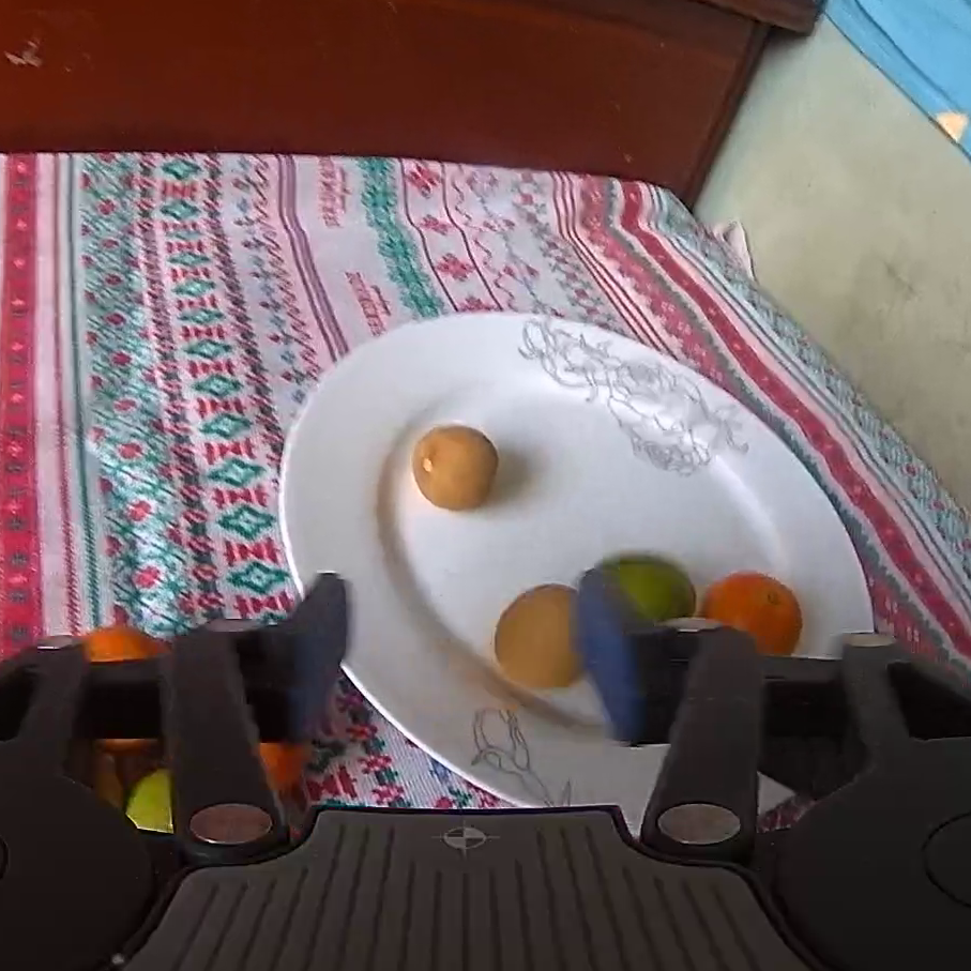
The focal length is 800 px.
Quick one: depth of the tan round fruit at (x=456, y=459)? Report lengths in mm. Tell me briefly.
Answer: The tan round fruit at (x=456, y=459) sits about 237mm away.
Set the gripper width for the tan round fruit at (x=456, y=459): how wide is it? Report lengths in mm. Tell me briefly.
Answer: Something like 25mm.
